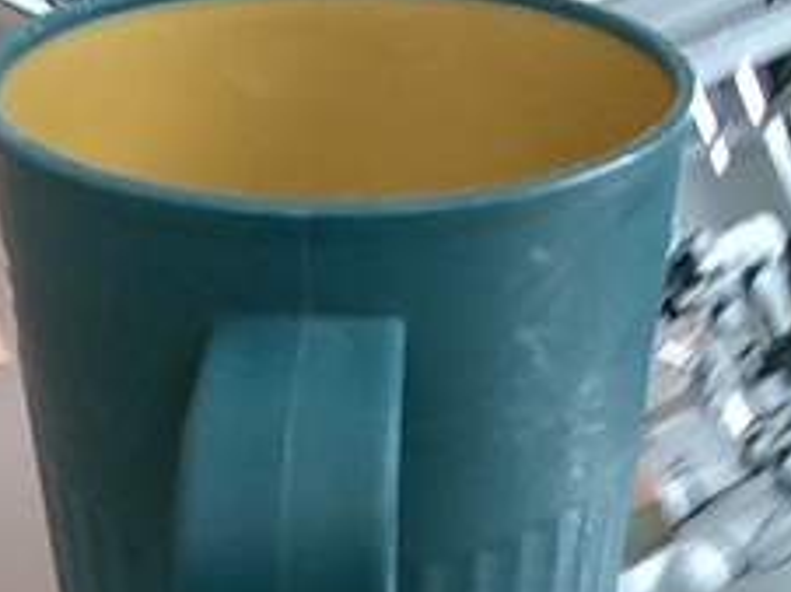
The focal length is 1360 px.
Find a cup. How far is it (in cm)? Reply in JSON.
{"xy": [337, 218], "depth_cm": 11.6}
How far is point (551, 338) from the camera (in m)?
0.126
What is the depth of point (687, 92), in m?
0.141
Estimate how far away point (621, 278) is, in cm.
12.9
